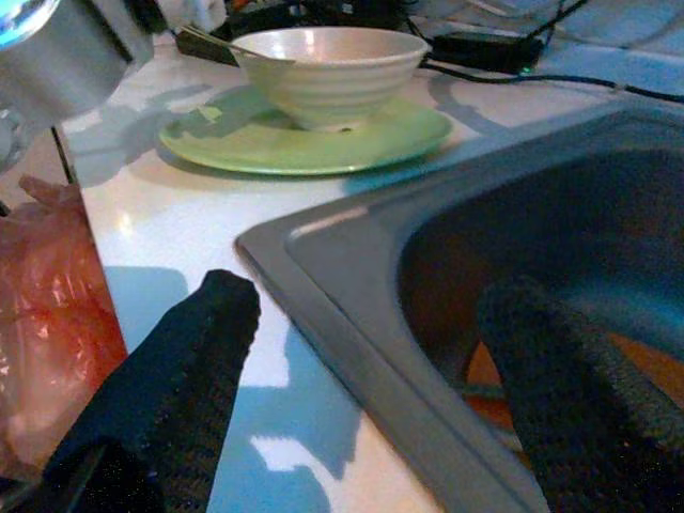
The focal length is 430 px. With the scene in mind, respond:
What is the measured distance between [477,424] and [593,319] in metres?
0.315

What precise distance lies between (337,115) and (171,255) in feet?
0.573

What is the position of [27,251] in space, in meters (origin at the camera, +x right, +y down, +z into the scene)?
(-0.299, -0.001, 0.412)

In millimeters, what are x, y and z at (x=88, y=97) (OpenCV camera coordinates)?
(-120, -74, 205)

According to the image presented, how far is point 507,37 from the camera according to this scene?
1.774 feet

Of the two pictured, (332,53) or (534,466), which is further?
(332,53)

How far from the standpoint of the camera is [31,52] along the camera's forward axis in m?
0.181

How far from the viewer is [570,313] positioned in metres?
0.078

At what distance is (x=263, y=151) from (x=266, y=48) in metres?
0.121

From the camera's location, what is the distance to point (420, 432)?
14.6 centimetres

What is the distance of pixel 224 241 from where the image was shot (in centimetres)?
24.6

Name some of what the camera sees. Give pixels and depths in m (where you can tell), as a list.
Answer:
- green plate (278, 143): 0.344 m
- white bowl (326, 64)

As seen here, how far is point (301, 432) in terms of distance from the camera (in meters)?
0.150

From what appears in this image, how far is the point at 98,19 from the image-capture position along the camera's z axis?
0.199 m

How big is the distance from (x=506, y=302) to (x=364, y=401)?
0.083 meters

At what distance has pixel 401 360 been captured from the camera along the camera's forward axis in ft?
0.562

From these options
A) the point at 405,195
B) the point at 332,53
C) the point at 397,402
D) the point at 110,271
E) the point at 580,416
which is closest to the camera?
the point at 580,416

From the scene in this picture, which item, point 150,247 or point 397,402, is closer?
point 397,402
